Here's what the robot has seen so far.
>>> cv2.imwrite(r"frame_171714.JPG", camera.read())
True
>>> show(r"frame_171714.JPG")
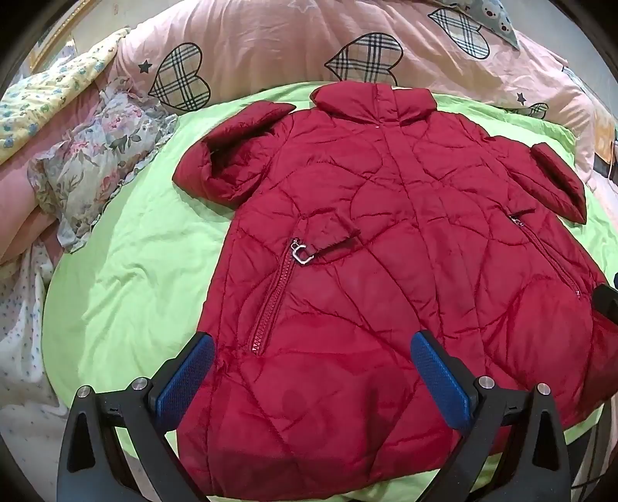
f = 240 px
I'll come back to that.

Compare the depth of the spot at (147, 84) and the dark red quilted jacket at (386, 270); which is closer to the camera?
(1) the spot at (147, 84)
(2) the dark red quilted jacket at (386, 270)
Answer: 2
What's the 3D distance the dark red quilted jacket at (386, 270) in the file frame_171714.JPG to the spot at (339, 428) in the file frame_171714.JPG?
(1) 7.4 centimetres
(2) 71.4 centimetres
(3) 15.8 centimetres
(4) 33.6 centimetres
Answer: 3
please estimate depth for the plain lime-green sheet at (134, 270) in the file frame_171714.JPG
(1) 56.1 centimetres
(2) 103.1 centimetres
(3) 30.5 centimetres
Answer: 3
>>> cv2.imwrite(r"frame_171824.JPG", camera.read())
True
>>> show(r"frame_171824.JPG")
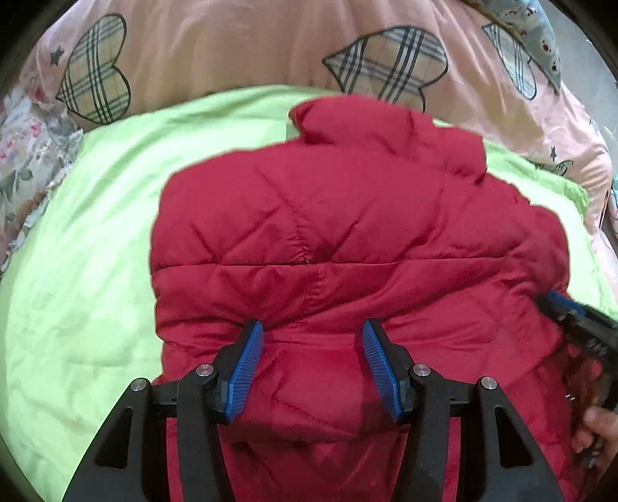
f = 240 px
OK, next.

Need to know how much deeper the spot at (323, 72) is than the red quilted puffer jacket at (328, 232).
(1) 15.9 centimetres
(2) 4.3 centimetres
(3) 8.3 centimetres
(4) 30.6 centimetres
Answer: 1
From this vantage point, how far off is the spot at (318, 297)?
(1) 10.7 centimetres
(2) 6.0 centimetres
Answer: 1
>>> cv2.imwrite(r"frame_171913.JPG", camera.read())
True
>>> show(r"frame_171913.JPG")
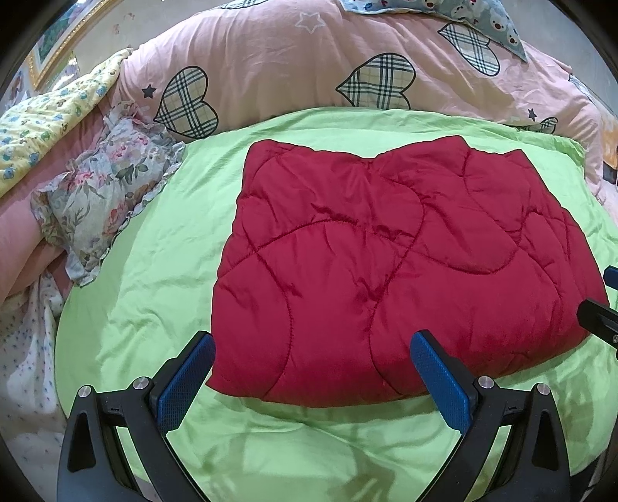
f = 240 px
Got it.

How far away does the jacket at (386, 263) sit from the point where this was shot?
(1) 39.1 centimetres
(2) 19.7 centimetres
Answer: 2
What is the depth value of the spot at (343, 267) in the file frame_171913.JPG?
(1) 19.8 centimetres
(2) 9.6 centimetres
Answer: 1
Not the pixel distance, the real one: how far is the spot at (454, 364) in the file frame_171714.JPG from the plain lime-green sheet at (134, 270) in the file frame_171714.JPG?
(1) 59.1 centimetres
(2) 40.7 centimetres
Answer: 2
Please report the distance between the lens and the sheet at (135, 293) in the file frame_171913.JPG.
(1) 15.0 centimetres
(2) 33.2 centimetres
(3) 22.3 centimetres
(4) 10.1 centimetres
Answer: 2
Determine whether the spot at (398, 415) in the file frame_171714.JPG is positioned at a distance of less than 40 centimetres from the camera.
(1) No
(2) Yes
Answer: 2
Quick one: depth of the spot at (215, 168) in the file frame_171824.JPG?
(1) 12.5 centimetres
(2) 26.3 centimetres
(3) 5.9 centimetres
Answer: 1
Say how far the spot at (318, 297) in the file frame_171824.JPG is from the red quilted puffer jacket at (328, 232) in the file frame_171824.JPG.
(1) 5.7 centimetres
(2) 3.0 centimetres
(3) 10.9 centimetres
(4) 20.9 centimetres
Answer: 2
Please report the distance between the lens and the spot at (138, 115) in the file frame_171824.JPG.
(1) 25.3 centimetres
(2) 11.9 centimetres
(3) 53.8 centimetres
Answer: 1
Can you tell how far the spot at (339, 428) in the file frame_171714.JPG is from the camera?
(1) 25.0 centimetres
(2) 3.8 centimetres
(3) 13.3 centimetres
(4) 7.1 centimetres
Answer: 3
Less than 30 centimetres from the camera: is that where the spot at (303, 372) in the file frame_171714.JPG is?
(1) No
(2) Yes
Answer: 2
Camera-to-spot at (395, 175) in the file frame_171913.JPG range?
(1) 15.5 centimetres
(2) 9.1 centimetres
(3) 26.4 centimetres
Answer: 3
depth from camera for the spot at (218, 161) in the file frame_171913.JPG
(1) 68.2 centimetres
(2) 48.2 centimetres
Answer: 2
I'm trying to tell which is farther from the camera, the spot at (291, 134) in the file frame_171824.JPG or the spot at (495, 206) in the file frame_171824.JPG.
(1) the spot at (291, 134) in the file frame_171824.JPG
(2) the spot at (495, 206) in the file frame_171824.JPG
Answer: 1
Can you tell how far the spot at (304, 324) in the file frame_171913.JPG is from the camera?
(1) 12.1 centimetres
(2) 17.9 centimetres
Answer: 2
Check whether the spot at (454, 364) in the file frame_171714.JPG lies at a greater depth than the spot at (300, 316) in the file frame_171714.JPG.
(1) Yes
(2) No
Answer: 2
